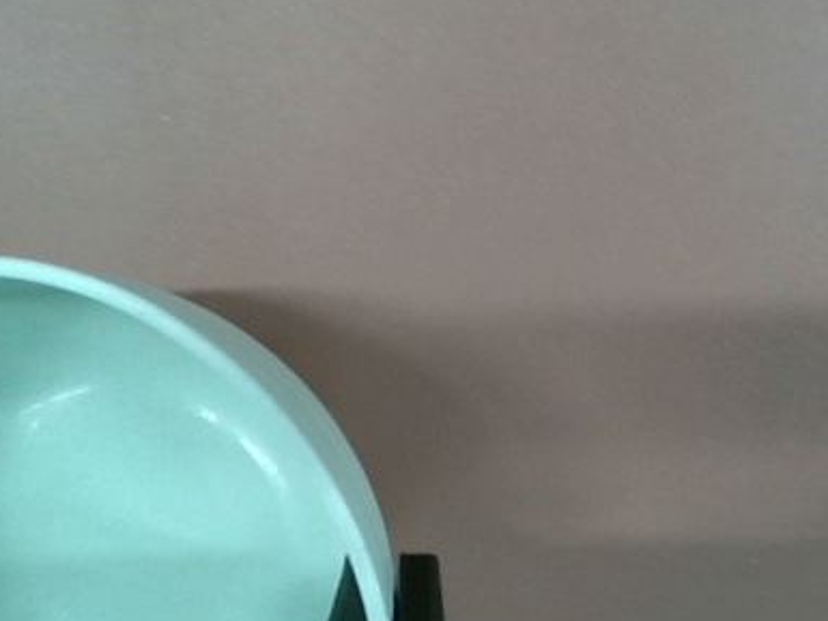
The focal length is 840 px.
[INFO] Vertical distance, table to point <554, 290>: 0.0 in
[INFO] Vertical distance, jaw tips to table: 1.3 in
